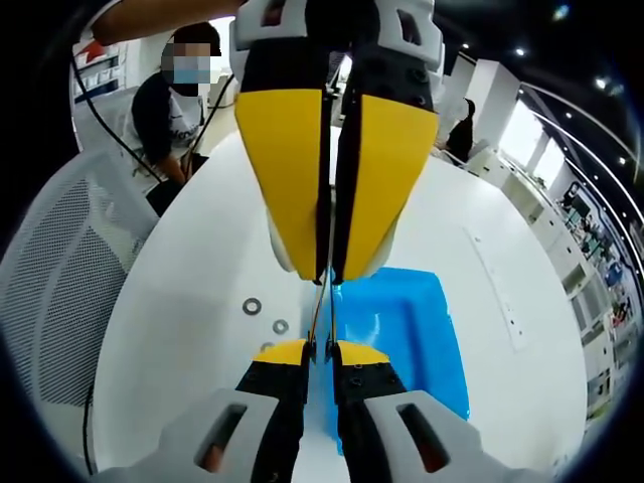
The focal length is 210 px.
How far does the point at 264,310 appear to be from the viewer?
0.204 m

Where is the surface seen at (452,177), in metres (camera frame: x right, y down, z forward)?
(0.439, -0.235, 0.614)

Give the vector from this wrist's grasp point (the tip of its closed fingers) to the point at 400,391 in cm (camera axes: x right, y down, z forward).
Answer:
(2.3, -1.0, -6.7)

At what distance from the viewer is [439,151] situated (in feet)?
5.558

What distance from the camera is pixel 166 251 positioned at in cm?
21.7

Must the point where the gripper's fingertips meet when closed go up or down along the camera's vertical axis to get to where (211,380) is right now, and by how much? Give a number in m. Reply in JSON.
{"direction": "down", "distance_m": 0.060}

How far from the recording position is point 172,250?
0.724 feet

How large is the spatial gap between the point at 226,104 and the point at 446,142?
3.717 m

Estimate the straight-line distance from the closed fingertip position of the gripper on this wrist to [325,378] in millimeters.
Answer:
76

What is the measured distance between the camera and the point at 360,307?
0.227 meters

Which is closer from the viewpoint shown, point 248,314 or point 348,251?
point 348,251

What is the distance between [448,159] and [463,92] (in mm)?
2839

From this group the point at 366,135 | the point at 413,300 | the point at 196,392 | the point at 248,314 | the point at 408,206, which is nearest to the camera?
the point at 366,135

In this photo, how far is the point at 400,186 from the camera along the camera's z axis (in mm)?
47

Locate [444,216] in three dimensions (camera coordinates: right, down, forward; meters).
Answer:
(0.260, -0.063, 0.410)

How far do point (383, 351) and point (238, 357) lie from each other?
14.4 centimetres

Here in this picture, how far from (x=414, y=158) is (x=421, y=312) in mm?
221

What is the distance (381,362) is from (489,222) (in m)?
0.603

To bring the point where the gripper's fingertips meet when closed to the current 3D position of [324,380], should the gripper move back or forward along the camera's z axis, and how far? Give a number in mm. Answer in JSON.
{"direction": "forward", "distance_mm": 43}

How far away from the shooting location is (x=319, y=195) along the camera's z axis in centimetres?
4.7

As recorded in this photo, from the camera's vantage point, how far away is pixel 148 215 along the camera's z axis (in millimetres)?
229

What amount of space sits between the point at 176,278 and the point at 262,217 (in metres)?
0.145

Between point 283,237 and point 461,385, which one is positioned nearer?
point 283,237

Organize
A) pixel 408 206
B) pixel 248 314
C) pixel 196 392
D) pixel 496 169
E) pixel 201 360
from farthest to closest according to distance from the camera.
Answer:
pixel 496 169 > pixel 408 206 > pixel 248 314 > pixel 201 360 > pixel 196 392

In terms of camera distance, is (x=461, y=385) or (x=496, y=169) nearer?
(x=461, y=385)

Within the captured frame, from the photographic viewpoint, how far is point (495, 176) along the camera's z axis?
224.6 cm

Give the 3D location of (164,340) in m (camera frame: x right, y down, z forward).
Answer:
(-0.159, 0.094, 0.150)
